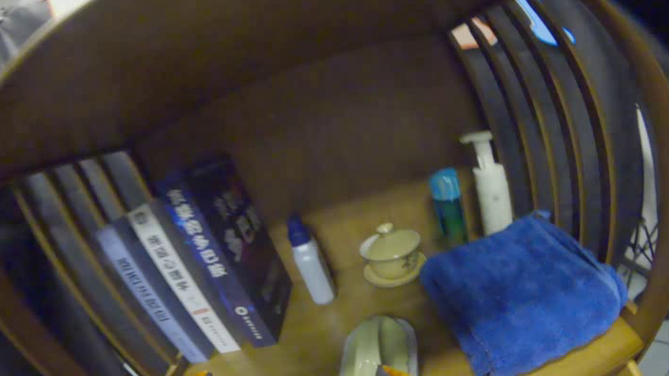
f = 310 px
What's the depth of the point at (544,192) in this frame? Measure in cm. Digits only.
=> 33.3
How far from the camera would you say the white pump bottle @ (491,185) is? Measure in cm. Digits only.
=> 37.8
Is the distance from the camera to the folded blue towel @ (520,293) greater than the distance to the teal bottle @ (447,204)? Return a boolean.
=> False
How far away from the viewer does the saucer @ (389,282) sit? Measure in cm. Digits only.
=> 38.6
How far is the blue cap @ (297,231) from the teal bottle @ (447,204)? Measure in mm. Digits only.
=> 195
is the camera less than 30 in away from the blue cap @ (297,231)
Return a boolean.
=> True
